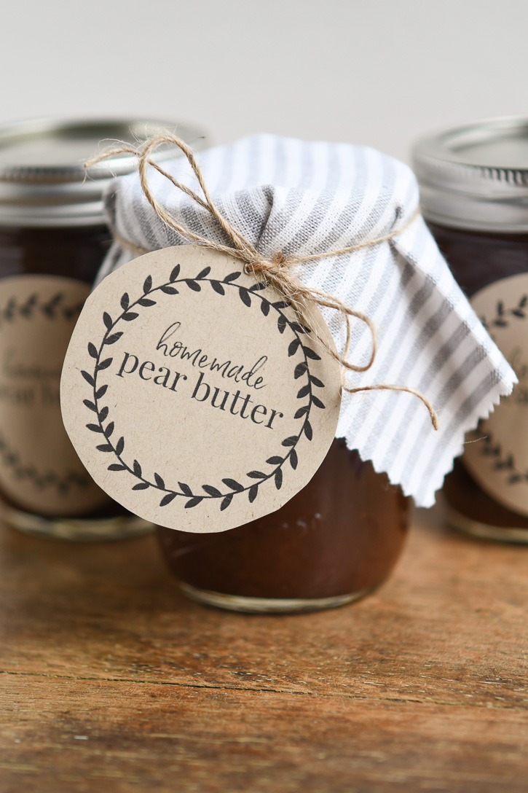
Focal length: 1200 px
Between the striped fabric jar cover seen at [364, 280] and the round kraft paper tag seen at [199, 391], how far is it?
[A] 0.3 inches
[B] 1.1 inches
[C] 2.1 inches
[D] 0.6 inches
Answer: [C] 2.1 inches
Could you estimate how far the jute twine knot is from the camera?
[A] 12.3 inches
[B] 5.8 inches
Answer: [A] 12.3 inches
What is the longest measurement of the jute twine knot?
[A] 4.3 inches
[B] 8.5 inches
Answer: [A] 4.3 inches
